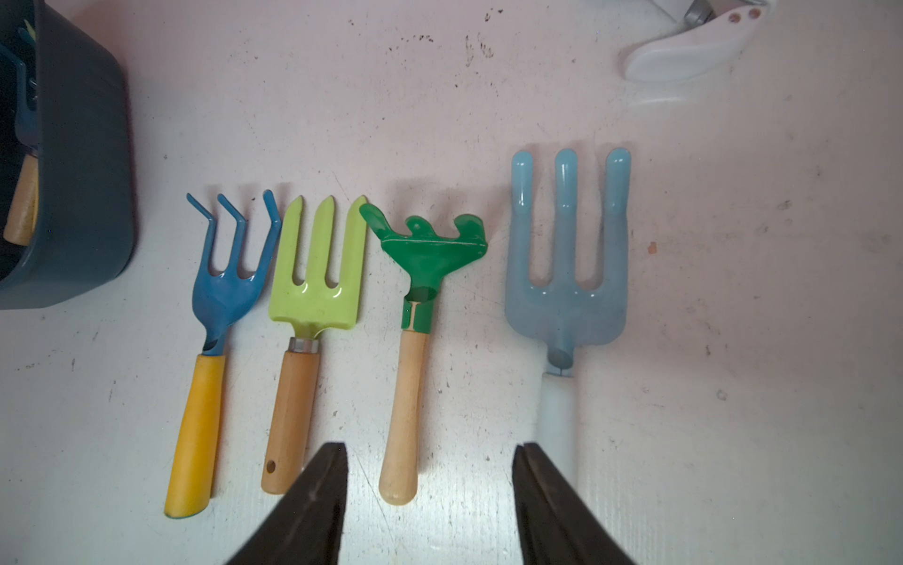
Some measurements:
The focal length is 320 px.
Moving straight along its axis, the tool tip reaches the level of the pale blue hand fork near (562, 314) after 9.0 cm.
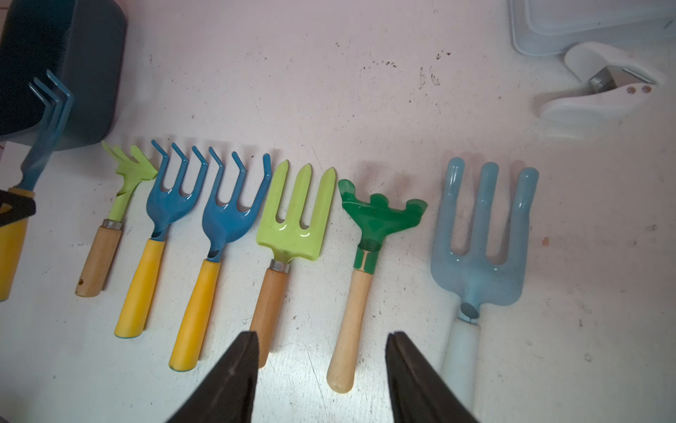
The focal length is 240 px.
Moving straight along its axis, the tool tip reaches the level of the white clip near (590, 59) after 15.5 cm.
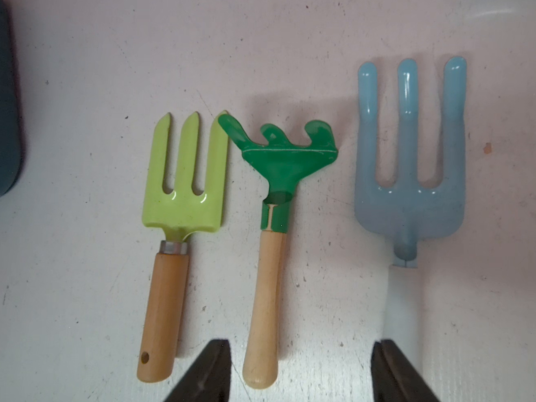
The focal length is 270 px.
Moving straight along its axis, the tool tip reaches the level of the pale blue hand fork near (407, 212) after 8.5 cm.
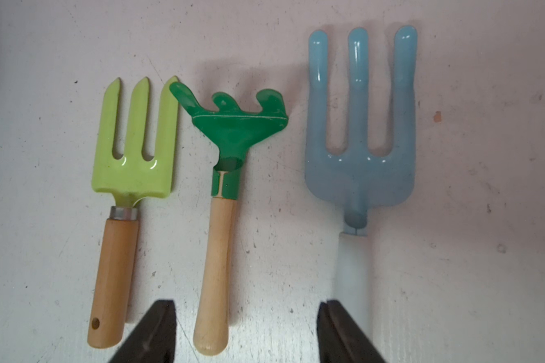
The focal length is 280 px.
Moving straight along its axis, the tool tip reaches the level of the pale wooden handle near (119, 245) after 8.6 cm.
